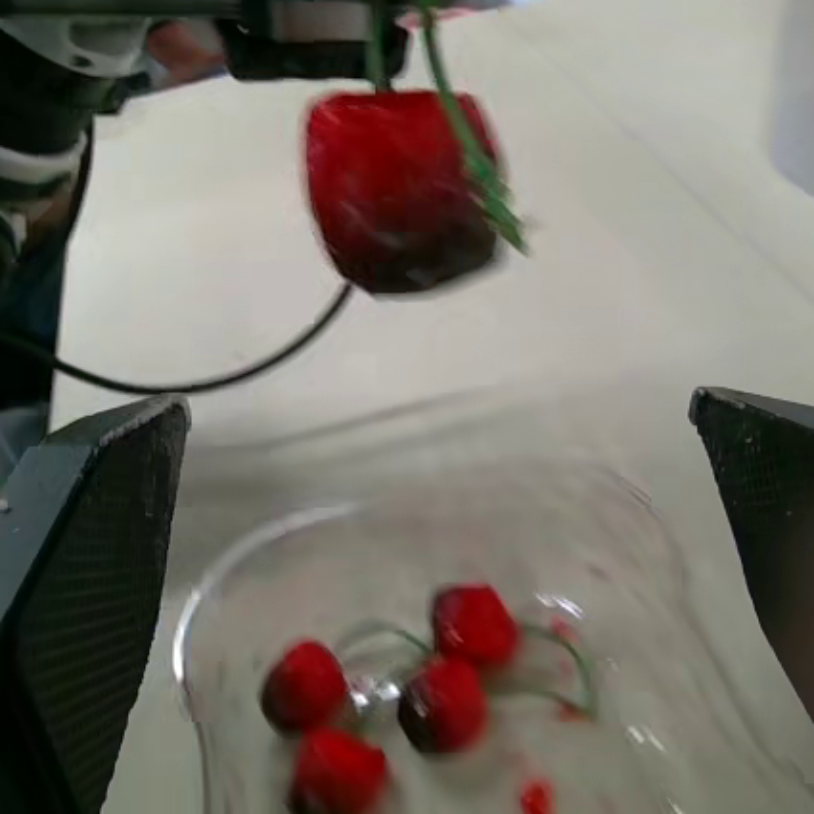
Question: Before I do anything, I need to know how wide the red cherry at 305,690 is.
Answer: 2.9 cm.

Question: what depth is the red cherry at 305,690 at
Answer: 24.8 cm.

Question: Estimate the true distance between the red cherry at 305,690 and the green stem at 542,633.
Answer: 9.0 cm.

